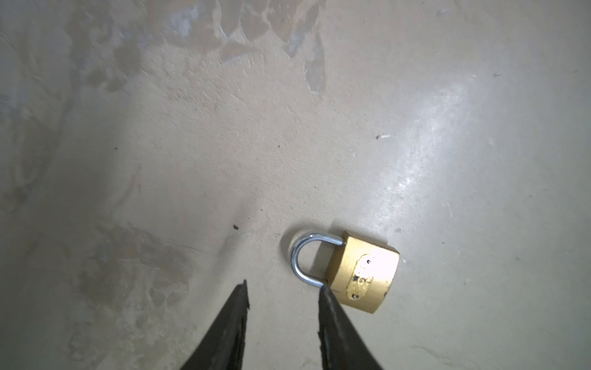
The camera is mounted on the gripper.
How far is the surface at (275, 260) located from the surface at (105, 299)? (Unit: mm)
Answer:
About 141 mm
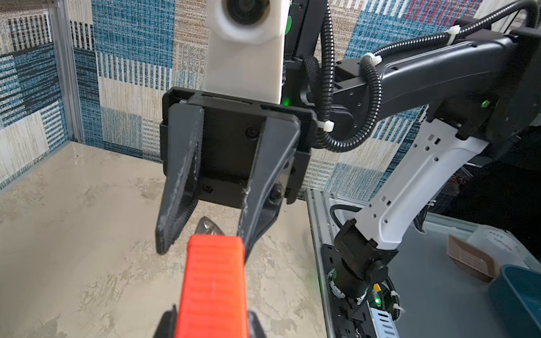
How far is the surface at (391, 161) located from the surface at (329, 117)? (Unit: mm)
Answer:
About 607 mm
